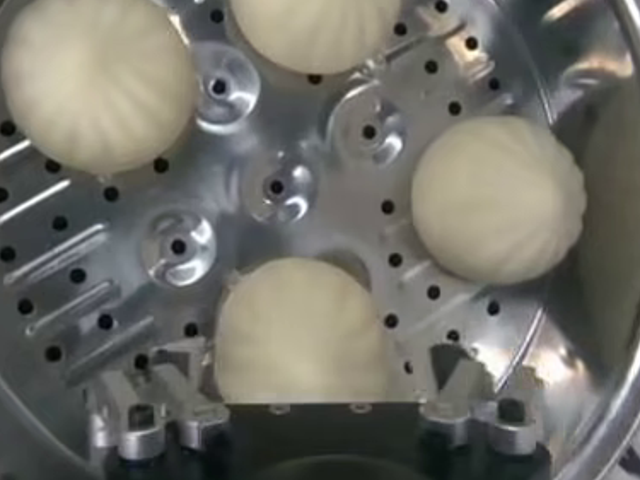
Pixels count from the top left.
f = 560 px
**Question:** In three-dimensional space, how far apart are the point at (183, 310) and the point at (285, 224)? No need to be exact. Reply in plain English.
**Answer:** The vector from the point at (183, 310) to the point at (285, 224) has a length of 6cm.

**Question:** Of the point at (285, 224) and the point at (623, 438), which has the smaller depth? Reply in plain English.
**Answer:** In this photo, of the point at (285, 224) and the point at (623, 438), the one closer to the camera is the point at (623, 438).

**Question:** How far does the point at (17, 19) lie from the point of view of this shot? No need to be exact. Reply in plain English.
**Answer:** Measured from the camera, the point at (17, 19) is 20cm away.

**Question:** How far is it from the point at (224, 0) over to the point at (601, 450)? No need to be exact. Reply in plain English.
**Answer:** The point at (224, 0) and the point at (601, 450) sit about 23cm from each other.

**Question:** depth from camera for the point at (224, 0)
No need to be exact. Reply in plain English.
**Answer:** Looking through the camera, the point at (224, 0) is about 25cm away.

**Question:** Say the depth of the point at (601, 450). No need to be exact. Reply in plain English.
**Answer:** Relative to the camera, the point at (601, 450) sits at a depth of 21cm.

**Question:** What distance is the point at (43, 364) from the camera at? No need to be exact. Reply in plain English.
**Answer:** In this image, the depth of the point at (43, 364) is roughly 23cm.

